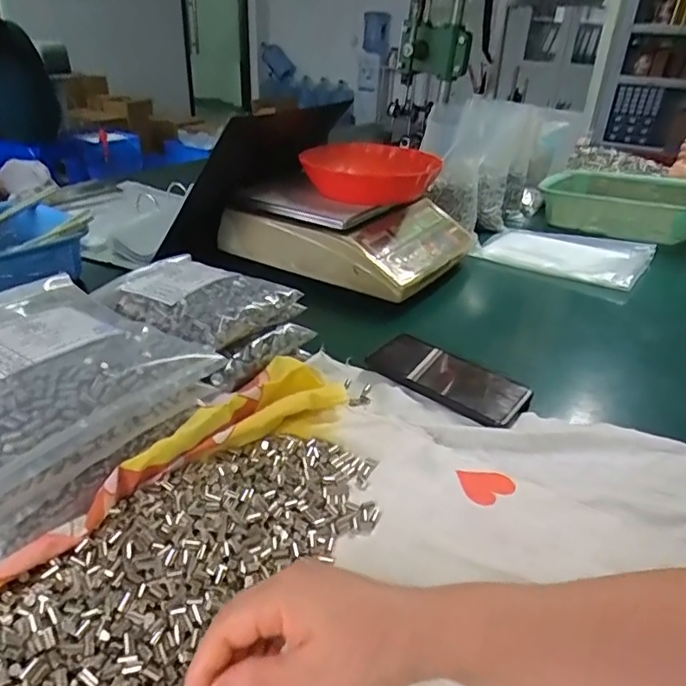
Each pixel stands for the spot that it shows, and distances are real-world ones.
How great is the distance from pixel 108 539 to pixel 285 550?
119mm

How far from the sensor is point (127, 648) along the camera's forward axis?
1.014ft

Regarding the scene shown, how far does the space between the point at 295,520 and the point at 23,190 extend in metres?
0.934

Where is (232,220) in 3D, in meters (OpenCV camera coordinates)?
(-0.167, -0.185, 0.828)

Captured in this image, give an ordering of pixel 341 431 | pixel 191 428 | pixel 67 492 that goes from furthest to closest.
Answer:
1. pixel 341 431
2. pixel 191 428
3. pixel 67 492

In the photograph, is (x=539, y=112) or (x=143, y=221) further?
(x=539, y=112)

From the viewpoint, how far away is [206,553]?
364 mm

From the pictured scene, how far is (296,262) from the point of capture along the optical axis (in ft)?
2.539

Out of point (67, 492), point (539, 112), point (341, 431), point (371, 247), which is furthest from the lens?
point (539, 112)

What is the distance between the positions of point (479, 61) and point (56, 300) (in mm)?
1577

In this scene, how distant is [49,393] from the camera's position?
36.5cm

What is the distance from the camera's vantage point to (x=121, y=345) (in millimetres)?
421

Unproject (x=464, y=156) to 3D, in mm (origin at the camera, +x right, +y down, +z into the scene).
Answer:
(222, -343, 1011)

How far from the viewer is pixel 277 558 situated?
1.230ft

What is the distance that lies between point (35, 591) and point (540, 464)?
38.4cm

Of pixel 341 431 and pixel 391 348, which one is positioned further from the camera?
pixel 391 348

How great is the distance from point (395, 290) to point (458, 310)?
0.254 metres

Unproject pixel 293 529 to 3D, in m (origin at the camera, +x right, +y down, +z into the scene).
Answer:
(-0.036, 0.134, 0.395)

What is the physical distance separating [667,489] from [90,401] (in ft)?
1.481

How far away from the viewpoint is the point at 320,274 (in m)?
0.765

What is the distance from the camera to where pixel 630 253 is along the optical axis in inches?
35.15

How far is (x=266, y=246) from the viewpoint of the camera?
79.9cm

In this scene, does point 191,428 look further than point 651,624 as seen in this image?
Yes
